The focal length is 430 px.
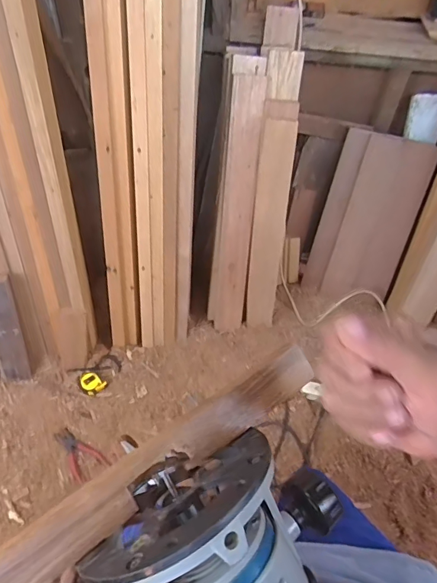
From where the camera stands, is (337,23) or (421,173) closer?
(337,23)

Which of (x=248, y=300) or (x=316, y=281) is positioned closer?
(x=248, y=300)

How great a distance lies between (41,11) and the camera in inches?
46.33

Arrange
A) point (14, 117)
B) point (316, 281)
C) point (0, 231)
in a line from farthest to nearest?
point (316, 281) > point (0, 231) > point (14, 117)

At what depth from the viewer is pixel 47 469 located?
119.9 cm

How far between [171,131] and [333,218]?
0.702m

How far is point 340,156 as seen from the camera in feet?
4.601

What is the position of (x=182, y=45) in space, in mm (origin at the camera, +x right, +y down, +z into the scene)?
(-76, -516, 911)

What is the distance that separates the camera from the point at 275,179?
1.189 m

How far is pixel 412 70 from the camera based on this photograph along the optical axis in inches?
49.71

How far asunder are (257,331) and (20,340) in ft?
2.368

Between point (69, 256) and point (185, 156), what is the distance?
411 millimetres

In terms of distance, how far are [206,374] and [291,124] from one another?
77.9 cm

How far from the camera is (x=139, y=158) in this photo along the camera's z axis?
1.061m

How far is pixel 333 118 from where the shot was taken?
1.355 m

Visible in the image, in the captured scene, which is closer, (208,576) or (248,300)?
(208,576)

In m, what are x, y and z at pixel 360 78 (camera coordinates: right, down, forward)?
(0.424, -0.634, 1.295)

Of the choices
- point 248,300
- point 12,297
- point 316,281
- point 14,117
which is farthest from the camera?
point 316,281

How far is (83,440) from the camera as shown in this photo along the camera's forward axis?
4.109 feet

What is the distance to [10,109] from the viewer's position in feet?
3.035

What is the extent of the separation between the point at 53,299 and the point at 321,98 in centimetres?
103.9

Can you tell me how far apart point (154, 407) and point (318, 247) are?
30.80 inches

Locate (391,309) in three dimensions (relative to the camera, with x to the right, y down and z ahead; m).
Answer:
(0.583, 0.061, 1.464)
